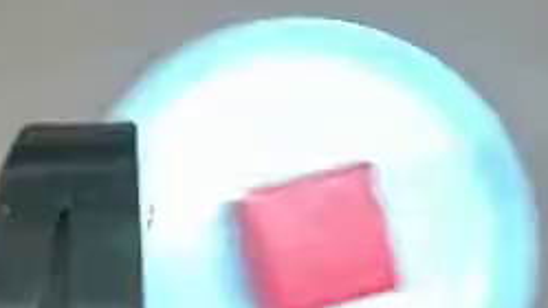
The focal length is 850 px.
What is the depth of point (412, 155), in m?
0.36
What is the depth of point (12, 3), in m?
0.35
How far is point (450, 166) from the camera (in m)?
0.36
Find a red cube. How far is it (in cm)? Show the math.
Location: (320, 238)
Edge pixels: (243, 260), (385, 224)
Span in pixels = sqrt((385 - 243)^2 + (260 - 224)^2) = 146 px
True span ≈ 5.3 cm
Depth = focal length * true span / span in pixels = 850 * 5.3 / 146 = 30.9 cm
